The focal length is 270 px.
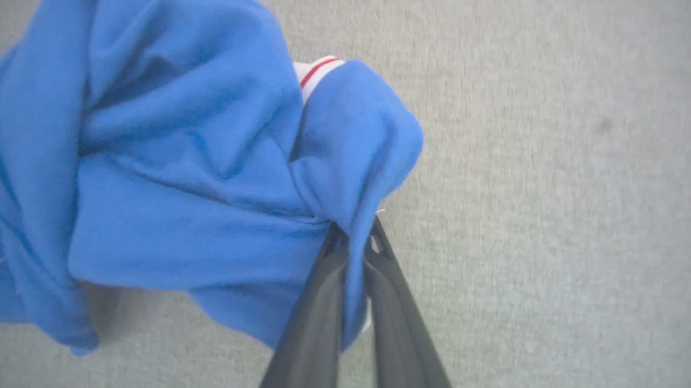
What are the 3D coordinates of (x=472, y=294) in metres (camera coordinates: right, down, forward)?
(0.065, 0.053, 0.138)

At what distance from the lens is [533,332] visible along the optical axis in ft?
0.44

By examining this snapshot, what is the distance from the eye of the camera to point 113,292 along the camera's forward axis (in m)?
0.14

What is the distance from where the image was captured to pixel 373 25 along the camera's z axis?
0.18m

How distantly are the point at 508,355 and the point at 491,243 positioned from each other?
2.21 inches

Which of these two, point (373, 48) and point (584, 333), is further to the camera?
point (373, 48)

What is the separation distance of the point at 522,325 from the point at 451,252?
0.05 m

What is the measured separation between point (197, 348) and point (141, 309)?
0.04 metres

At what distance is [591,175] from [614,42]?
0.338 ft

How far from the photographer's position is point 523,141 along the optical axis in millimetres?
156

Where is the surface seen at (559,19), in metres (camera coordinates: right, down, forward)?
(0.146, -0.119, 0.178)

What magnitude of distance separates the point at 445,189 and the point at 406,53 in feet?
0.30

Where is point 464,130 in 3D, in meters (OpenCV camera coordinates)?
(0.069, -0.037, 0.158)

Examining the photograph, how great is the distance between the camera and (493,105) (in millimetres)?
161

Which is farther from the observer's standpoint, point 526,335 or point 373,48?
point 373,48

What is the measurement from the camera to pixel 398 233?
145 millimetres

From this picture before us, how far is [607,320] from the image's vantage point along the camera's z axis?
0.14 m

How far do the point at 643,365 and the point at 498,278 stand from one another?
0.09 metres

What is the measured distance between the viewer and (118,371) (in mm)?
135

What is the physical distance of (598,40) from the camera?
0.569 feet

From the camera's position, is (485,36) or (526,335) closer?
(526,335)
